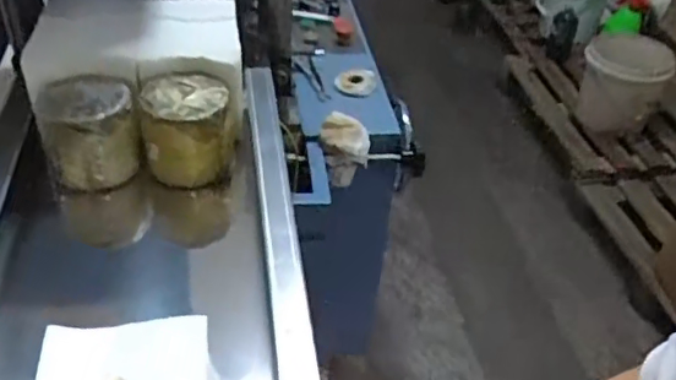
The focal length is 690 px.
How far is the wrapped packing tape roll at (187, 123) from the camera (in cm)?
76.2
